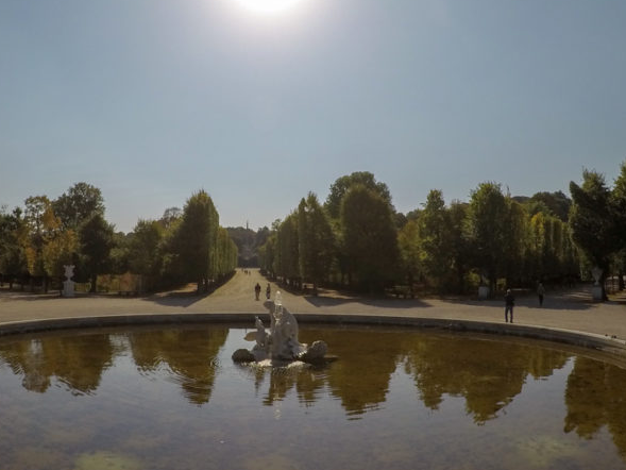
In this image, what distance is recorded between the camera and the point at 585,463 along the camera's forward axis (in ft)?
31.2

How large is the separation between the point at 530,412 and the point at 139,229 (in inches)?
1463

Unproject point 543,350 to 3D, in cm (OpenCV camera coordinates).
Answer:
(829, 422, 2058)

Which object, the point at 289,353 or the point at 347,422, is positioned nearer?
the point at 347,422

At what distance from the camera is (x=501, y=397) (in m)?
13.8

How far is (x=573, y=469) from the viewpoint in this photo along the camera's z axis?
9.20 metres

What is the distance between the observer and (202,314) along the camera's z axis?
25890 millimetres

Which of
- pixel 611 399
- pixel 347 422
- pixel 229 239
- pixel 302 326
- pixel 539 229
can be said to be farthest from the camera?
pixel 229 239

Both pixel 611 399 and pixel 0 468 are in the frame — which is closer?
pixel 0 468

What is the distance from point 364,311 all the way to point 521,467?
2135 cm

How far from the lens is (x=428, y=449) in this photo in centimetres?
987

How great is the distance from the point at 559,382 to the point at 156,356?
12.2 metres

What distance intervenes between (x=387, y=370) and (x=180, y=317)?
1238 centimetres

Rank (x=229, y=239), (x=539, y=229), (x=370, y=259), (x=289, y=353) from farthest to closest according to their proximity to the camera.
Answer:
(x=229, y=239) → (x=539, y=229) → (x=370, y=259) → (x=289, y=353)

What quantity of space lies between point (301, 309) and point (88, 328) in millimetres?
11863

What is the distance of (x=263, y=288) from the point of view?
5224cm

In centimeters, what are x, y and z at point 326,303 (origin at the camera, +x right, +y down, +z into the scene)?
(80, 445, 3544)

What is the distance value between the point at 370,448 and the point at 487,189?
1371 inches

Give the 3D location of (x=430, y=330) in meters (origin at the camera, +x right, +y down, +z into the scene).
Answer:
(5.13, 4.24, 24.69)

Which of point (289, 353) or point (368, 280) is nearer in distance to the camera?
point (289, 353)

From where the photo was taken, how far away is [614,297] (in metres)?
43.5

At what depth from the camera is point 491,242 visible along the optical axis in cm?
4145

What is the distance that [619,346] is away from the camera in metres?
18.9
